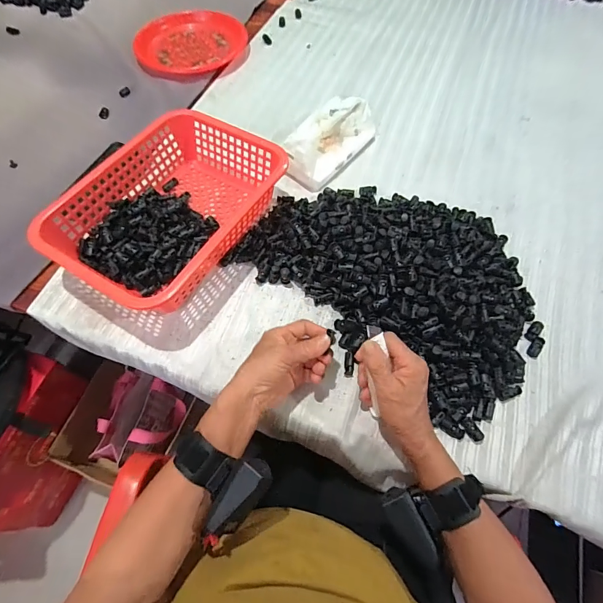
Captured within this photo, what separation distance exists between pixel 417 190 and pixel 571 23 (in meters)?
0.64

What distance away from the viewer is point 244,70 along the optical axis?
729 mm

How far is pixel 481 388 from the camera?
42.9 centimetres

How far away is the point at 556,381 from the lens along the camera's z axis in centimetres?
44.6

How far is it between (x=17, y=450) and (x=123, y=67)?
727mm

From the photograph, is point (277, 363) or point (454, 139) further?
point (454, 139)

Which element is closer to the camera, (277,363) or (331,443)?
(277,363)

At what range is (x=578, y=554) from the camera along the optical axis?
621mm

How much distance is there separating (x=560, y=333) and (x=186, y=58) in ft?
2.66

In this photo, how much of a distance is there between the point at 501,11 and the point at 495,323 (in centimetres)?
80.8

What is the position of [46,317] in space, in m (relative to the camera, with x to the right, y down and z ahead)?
(-0.329, 0.020, 0.480)

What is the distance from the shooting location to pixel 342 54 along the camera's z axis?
0.75 m

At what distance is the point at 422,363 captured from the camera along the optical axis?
1.261 ft

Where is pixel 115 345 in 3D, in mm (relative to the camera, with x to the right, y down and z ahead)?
(-232, 55, 463)

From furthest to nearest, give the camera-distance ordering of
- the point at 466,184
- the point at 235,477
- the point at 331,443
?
the point at 466,184 > the point at 331,443 > the point at 235,477

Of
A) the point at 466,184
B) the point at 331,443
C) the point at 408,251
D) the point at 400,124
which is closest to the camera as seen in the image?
the point at 331,443

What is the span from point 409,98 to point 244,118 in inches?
12.13

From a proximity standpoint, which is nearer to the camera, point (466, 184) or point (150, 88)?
point (466, 184)

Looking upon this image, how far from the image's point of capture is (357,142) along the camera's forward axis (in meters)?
0.61

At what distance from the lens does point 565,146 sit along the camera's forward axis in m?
0.63

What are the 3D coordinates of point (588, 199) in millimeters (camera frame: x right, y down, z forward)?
(445, -159, 576)

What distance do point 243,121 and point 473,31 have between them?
55.3 centimetres

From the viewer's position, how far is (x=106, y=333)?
46.9 cm
